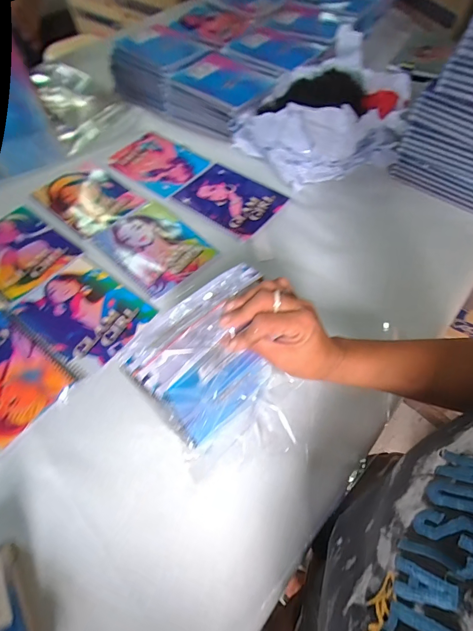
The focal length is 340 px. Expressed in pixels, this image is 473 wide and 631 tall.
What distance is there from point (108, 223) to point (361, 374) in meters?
0.548

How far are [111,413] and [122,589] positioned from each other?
19.6cm

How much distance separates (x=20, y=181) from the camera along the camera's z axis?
735mm

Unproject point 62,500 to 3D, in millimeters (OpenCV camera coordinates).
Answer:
(-212, 225, 415)

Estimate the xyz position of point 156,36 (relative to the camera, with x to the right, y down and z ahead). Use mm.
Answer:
(-219, -761, 934)

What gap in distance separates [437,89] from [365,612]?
710 millimetres

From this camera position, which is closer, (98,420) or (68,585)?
(68,585)

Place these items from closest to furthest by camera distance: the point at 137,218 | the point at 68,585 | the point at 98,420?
the point at 68,585 < the point at 98,420 < the point at 137,218

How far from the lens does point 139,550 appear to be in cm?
39.1

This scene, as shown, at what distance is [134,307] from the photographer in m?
0.560

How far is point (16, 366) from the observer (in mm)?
503

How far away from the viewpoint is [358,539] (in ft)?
0.913

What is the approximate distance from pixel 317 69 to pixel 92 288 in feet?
2.236

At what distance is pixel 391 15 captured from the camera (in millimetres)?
1059

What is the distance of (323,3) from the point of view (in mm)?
892

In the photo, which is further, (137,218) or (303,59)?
(303,59)

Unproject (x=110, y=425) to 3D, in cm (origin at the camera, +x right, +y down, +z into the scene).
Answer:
(-17.1, 14.9, 46.4)

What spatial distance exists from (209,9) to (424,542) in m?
1.351

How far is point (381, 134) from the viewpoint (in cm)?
69.1

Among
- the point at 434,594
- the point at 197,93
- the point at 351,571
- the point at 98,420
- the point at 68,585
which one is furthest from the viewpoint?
the point at 197,93

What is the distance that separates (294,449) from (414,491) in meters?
0.220

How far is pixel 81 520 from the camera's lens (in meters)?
0.406

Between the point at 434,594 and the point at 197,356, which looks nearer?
the point at 434,594
